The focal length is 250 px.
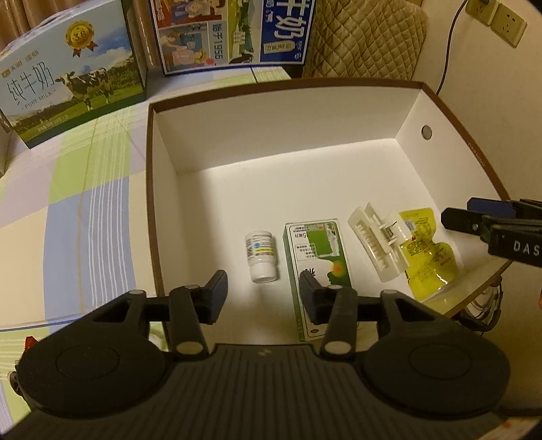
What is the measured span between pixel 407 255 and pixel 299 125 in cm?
20.0

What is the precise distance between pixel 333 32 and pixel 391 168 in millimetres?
346

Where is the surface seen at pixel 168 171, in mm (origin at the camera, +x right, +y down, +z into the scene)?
(-101, -46, 249)

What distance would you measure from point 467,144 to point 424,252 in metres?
0.143

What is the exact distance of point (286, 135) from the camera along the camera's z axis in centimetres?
29.3

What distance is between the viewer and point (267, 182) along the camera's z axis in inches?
11.96

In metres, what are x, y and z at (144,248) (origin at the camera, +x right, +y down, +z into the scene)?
(-0.135, 0.037, 0.259)

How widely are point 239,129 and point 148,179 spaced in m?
0.130

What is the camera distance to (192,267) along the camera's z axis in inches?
9.82

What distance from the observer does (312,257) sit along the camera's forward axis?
0.758 feet

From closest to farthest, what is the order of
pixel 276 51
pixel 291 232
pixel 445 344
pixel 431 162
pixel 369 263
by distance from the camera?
pixel 445 344 < pixel 291 232 < pixel 369 263 < pixel 431 162 < pixel 276 51

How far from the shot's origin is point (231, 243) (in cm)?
26.7

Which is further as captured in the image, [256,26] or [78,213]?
[256,26]

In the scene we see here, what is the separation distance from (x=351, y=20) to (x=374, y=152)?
339 millimetres

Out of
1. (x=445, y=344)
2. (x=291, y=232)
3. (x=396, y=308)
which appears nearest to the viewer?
(x=445, y=344)

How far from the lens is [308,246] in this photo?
23.6 cm

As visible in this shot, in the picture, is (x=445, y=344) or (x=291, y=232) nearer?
(x=445, y=344)

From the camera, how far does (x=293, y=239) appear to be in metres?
0.239

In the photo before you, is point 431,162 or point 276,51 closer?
point 431,162

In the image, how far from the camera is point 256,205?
290 mm

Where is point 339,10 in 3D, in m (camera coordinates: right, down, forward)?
(0.157, -0.431, 0.385)

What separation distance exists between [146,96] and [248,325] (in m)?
0.400

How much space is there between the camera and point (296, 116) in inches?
10.57
